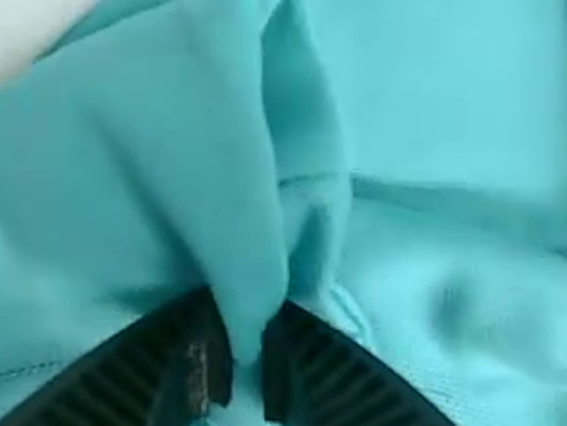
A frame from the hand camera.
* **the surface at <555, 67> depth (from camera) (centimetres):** 13.4
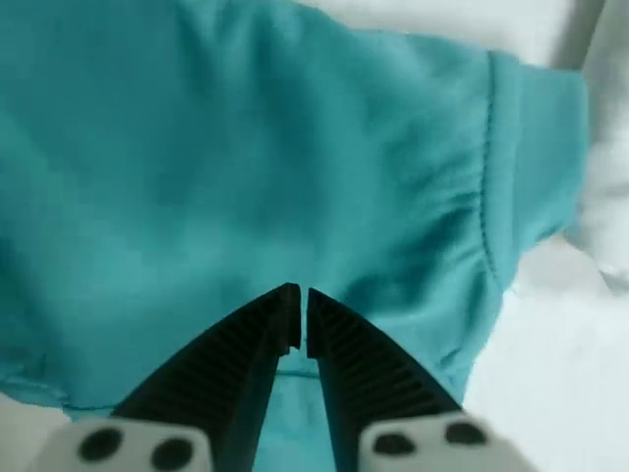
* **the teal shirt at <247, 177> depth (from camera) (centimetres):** 14.0
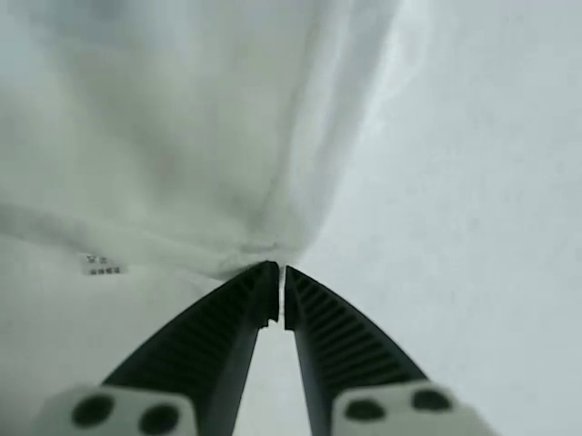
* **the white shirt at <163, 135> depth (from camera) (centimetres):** 12.6
